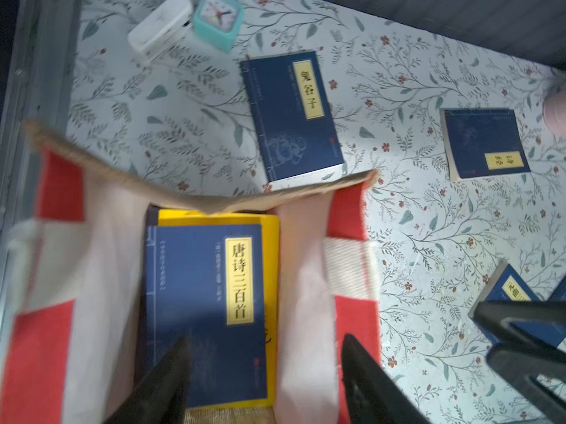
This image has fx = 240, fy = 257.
Distance, the yellow book @ (272, 252) to point (434, 301)? Answer in centimetres. No need to be exact.
36
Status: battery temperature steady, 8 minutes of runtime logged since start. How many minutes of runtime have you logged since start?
I have logged 8 minutes of runtime since start.
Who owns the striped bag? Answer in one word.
Unknown.
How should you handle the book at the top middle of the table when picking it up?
Grip it firmly by its closed edges so the cover and pages don't bend or flop open.
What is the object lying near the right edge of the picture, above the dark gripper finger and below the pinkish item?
It is a dark blue book with a yellow label on its cover.
